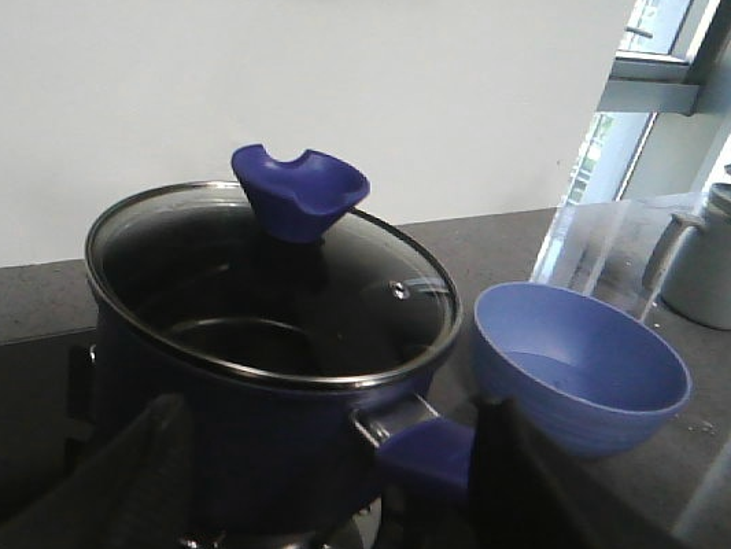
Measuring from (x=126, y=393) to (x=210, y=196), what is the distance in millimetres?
113

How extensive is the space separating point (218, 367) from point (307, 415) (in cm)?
3.8

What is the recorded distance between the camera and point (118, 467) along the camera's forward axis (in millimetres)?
85

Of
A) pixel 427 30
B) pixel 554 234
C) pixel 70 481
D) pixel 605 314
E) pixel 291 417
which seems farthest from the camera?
pixel 554 234

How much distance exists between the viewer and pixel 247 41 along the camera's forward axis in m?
0.524

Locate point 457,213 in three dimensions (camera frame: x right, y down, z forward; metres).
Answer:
(0.109, -0.072, 0.803)

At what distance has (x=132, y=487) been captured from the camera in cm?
8.1

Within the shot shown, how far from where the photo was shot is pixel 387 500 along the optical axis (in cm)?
38.3

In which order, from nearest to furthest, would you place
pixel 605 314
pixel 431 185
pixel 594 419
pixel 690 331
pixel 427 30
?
pixel 594 419
pixel 605 314
pixel 427 30
pixel 690 331
pixel 431 185

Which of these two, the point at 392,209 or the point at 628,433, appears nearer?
the point at 628,433

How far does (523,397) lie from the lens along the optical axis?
43.0cm

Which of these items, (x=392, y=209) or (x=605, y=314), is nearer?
(x=605, y=314)

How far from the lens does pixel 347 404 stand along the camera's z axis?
0.252 metres

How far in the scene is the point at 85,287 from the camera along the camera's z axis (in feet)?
1.654

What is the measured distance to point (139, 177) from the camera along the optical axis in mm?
531

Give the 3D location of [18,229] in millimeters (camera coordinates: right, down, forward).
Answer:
(-260, -33, 499)

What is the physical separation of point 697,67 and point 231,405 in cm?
181.6

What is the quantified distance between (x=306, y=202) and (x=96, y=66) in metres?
0.280

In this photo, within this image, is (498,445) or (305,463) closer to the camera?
(498,445)

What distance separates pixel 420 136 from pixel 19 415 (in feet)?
1.501

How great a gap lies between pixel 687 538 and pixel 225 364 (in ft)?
1.137

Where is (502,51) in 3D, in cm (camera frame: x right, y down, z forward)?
(14.2, -23.2, 70.6)

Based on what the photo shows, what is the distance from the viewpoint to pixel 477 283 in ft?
2.154
